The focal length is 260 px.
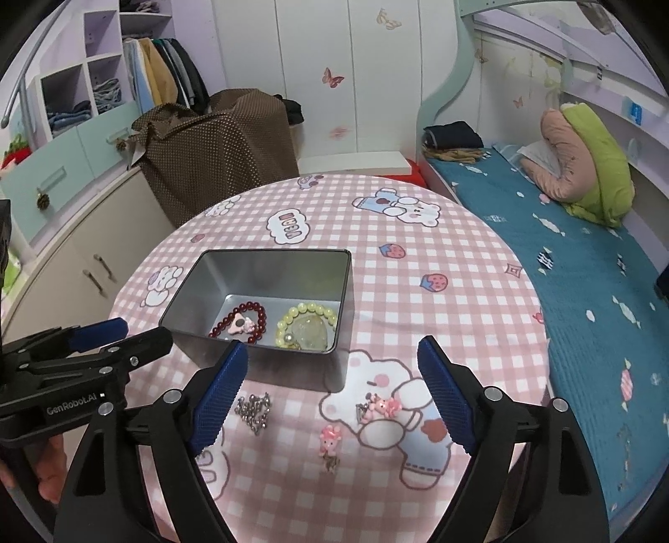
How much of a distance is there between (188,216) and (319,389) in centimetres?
107.0

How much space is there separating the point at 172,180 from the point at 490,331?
1107 mm

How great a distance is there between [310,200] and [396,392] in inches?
13.08

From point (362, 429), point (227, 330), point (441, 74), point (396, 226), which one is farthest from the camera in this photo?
point (441, 74)

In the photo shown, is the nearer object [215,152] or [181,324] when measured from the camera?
[181,324]

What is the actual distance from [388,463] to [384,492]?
24 millimetres

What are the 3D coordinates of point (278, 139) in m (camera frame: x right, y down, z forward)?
(-0.226, -0.608, 1.004)

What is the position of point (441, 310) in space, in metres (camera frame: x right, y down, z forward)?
(0.109, 0.033, 0.236)

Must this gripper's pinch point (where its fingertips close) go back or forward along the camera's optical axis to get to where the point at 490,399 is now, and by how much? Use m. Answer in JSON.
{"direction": "back", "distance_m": 0.064}

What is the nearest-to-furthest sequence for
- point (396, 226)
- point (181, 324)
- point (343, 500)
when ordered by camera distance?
point (343, 500), point (181, 324), point (396, 226)

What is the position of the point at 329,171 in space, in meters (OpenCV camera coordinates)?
(-0.001, -0.571, 1.315)

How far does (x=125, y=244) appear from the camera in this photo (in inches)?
28.35

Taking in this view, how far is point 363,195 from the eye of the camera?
1.352ft

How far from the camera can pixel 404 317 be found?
23.7 centimetres

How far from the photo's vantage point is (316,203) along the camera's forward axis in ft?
1.345

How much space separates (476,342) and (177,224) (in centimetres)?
119.3

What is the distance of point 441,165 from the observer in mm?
1189

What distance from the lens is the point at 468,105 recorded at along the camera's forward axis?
118.1cm

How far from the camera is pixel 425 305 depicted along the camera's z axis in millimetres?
244

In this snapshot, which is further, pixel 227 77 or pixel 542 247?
pixel 227 77

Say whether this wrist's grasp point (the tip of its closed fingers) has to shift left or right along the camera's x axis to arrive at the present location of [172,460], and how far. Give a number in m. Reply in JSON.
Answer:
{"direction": "left", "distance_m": 0.041}

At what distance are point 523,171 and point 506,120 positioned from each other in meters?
0.436

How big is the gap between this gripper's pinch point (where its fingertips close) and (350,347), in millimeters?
93

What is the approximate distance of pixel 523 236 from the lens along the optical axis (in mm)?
734

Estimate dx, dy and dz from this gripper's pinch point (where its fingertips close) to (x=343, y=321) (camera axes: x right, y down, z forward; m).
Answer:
(0.008, -0.007, 0.042)

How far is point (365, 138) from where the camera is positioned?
144.2cm

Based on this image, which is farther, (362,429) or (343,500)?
(362,429)
